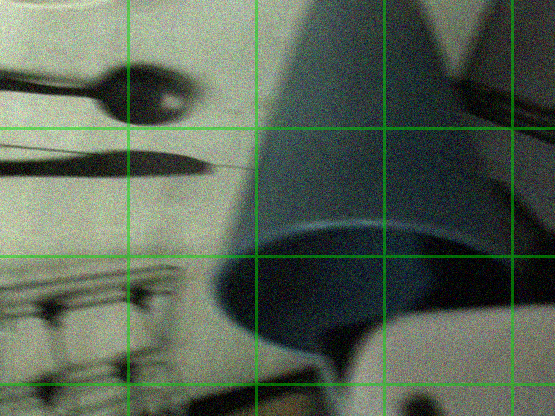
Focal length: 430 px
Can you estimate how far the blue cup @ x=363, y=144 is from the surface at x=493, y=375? 58 mm
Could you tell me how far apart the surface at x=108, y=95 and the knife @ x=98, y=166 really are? 57 mm
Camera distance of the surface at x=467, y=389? 68 mm
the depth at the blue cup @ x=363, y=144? 105 mm
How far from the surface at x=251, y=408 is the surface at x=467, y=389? 597 mm
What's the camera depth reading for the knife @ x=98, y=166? 334 mm
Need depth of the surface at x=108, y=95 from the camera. 308 mm
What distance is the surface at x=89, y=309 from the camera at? 391 mm
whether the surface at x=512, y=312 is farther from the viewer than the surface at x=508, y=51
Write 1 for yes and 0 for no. 0
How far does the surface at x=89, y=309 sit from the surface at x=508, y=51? 541 mm
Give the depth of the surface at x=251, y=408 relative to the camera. 605 mm
